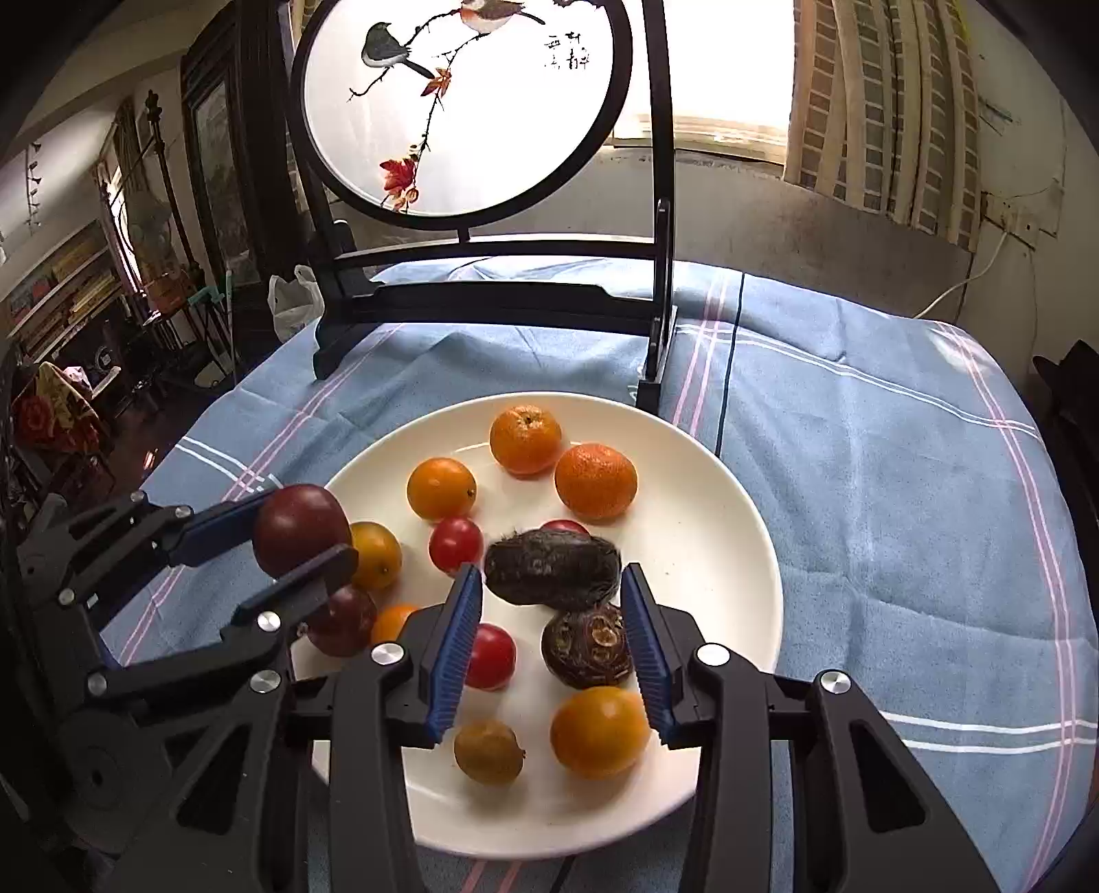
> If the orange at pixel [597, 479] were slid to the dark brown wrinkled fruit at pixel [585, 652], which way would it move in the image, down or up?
down
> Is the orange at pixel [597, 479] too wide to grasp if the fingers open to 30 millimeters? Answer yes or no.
yes
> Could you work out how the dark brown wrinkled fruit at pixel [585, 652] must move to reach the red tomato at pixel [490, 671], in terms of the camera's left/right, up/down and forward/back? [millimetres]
39 millimeters to the left, 9 millimeters down and 0 millimeters forward
